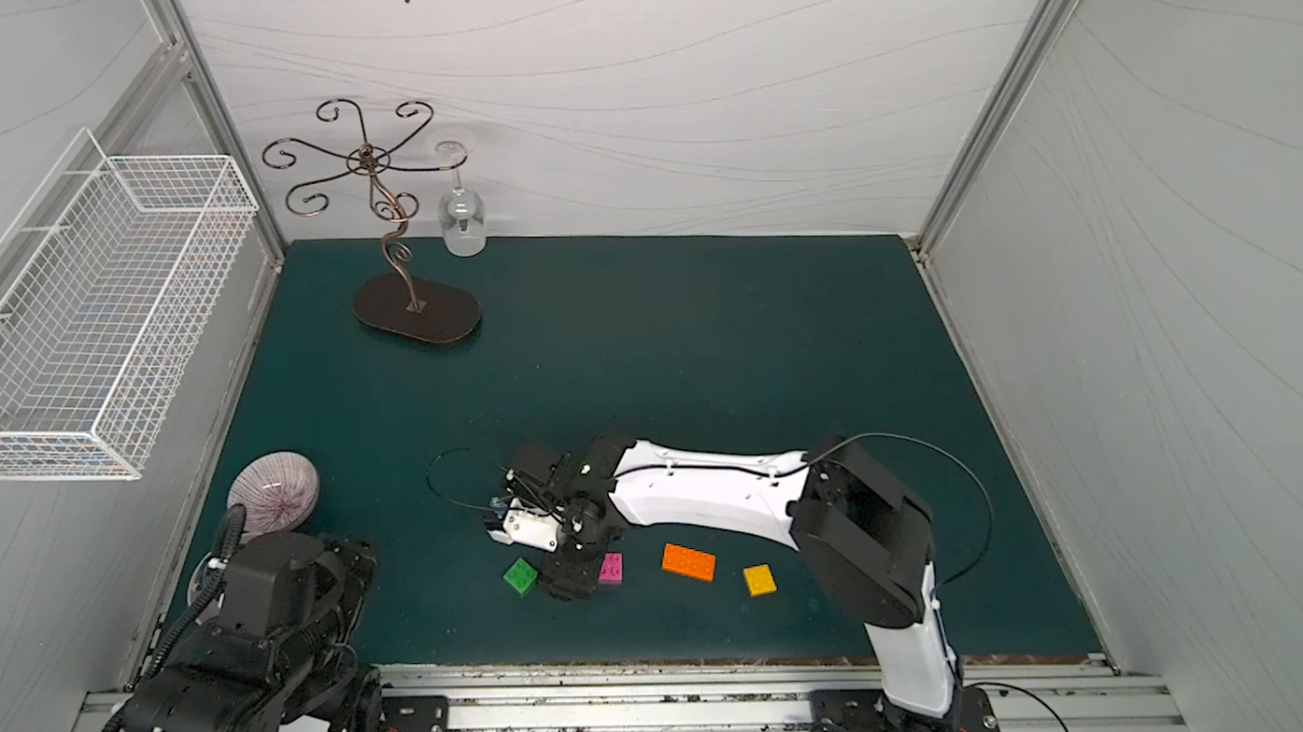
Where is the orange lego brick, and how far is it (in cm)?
(698, 566), 86.4 cm
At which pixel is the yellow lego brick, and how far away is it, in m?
(759, 578), 0.855 m
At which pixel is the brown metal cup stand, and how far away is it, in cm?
(430, 308), 112.2 cm
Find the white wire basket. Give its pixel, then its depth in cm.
(74, 346), 69.7 cm
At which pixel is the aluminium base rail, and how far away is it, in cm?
(751, 722), 76.4 cm
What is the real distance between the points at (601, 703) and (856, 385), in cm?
59.1
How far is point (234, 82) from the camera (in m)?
1.02
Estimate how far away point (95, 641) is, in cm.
78.5
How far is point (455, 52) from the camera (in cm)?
98.6
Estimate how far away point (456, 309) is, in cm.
112.1
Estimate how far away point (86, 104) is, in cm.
78.1
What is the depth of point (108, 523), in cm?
81.6
